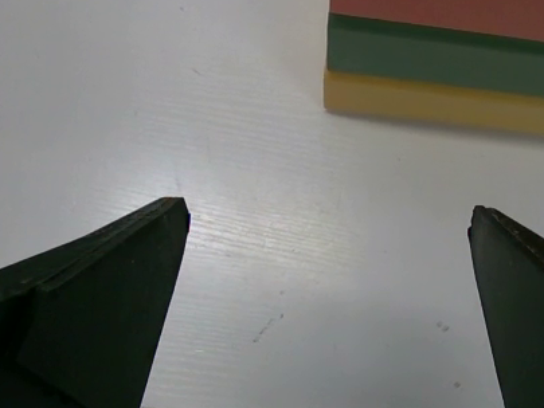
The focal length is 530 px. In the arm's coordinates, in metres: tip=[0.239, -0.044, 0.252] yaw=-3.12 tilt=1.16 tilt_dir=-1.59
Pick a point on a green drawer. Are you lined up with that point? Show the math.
Green drawer: pixel (366, 47)
Where the gripper would land, going straight down: (312, 269)
Error right in the picture ≈ 0.024 m
Error up in the picture ≈ 0.109 m
Picture right, in the arm's axes = (cos(yaw), sin(yaw)) = (cos(-3.12), sin(-3.12)) = (-1.000, -0.022)
Picture up, in the arm's axes = (-sin(yaw), cos(yaw)) = (0.022, -1.000)
Move = error right · picture right + error up · picture up = 0.024 · (-1.000, -0.022) + 0.109 · (0.022, -1.000) = (-0.022, -0.110) m
Target = tip + move = (0.239, -0.044) + (-0.022, -0.110) = (0.217, -0.154) m
Length of the move = √((-0.022)² + (-0.110)²) = 0.112 m
Lined up (within 0.02 m)? 0.112 ≥ 0.02, so no
